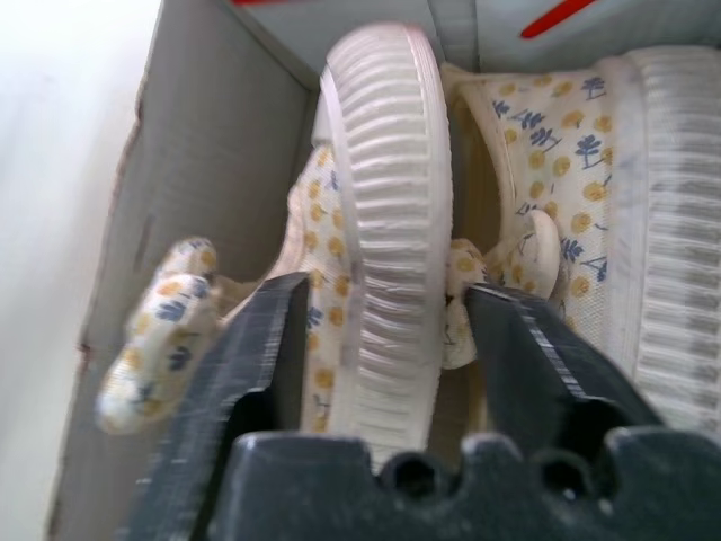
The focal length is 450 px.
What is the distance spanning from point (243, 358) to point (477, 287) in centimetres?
5.9

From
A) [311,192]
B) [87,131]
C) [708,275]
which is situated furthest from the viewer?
[87,131]

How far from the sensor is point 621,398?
62mm

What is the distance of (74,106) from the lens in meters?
0.21

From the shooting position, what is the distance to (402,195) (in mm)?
102

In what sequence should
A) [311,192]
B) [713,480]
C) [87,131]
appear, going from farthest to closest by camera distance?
1. [87,131]
2. [311,192]
3. [713,480]

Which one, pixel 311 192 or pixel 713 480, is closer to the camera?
pixel 713 480

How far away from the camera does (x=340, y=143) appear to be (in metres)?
0.11

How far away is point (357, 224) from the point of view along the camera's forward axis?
105mm

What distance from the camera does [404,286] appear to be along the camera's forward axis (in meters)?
0.11

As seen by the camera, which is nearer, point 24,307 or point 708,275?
point 708,275

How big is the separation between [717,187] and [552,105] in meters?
0.04

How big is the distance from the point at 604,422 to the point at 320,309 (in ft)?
0.25

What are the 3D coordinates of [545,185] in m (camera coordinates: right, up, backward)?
(0.051, 0.022, -0.118)

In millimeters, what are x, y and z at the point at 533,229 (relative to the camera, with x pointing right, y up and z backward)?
(46, 10, -116)

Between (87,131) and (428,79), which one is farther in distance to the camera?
(87,131)

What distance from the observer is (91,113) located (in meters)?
0.20

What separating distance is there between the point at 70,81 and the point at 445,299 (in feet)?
0.71

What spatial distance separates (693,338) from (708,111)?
53 millimetres

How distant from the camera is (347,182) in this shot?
108 millimetres

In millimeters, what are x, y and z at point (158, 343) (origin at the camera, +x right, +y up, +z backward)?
(-48, -18, -106)

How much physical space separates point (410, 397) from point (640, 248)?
6.4 centimetres

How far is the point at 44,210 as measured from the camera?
21.0 centimetres
